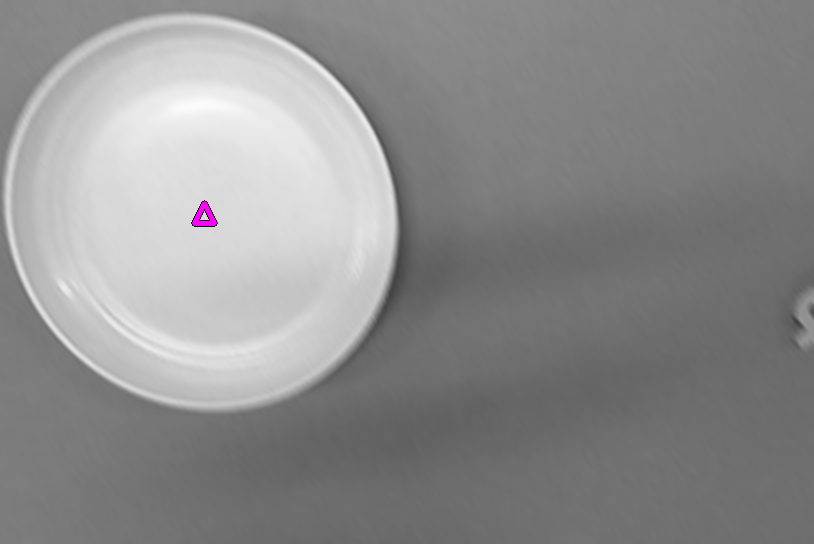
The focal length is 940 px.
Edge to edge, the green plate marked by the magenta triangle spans 0.197 m.
